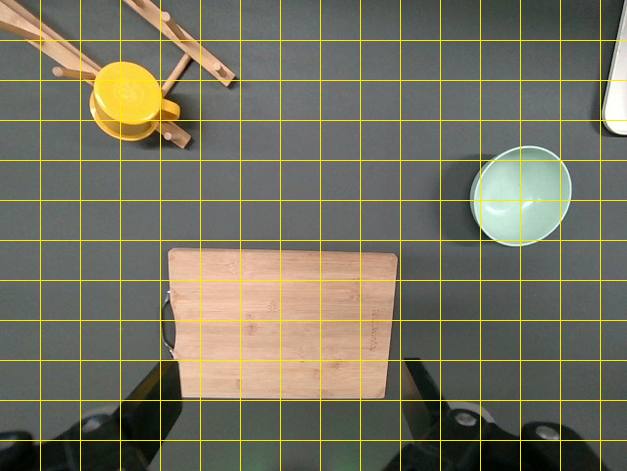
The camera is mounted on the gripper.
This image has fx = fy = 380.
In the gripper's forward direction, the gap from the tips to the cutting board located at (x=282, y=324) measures 40 cm.
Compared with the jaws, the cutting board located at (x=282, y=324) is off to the left.
